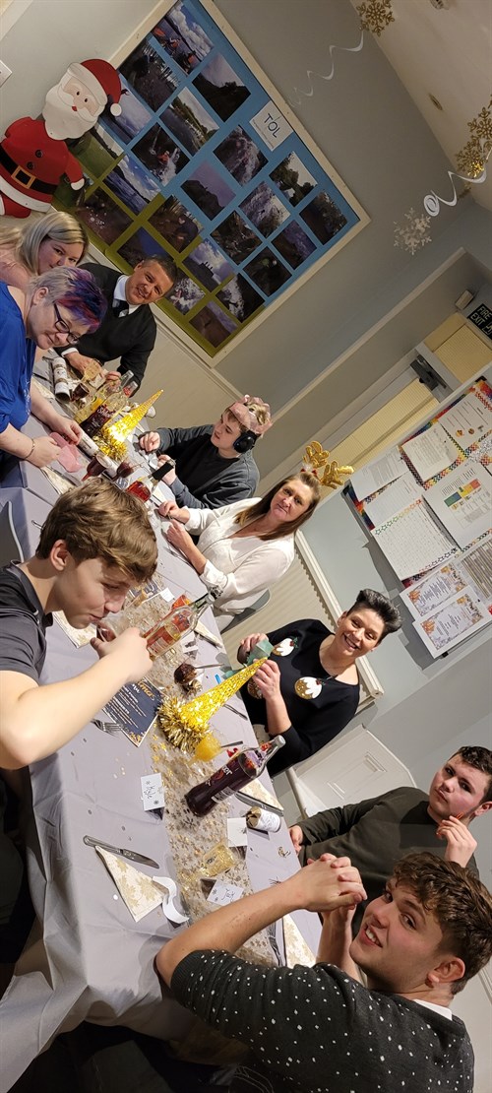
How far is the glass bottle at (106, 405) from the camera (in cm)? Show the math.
Opposite edges: (131, 375), (83, 431)
Real size ≈ 32.5 cm
Apparent size = sqrt((131 - 83)^2 + (431 - 375)^2) = 74 px
Focal length ≈ 710 px
Distance from the camera = focal length * real size / apparent size = 710 * 32.5 / 74 = 311.8 cm
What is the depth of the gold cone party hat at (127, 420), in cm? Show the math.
Opposite edges: (159, 390), (115, 459)
Real size ≈ 33.9 cm
Apparent size = sqrt((159 - 115)^2 + (459 - 390)^2) = 82 px
Distance from the camera = focal length * real size / apparent size = 710 * 33.9 / 82 = 293.5 cm
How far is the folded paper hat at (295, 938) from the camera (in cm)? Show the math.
Opposite edges: (289, 915), (293, 967)
Real size ≈ 12.3 cm
Apparent size = sqrt((293 - 289)^2 + (967 - 915)^2) = 52 px
Distance from the camera = focal length * real size / apparent size = 710 * 12.3 / 52 = 167.9 cm
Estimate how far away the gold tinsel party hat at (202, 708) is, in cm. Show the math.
Opposite edges: (262, 657), (187, 750)
Real size ≈ 31.5 cm
Apparent size = sqrt((262 - 187)^2 + (750 - 657)^2) = 119 px
Distance from the camera = focal length * real size / apparent size = 710 * 31.5 / 119 = 187.9 cm
